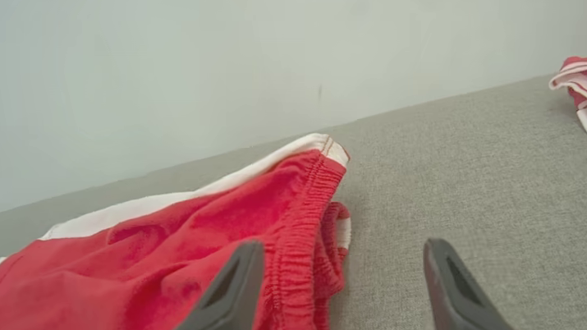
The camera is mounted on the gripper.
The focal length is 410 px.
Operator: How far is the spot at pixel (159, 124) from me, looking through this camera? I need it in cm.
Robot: 67.1
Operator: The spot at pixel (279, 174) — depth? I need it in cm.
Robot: 21.2
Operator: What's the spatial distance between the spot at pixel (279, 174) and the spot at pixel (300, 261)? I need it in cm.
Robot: 5.8
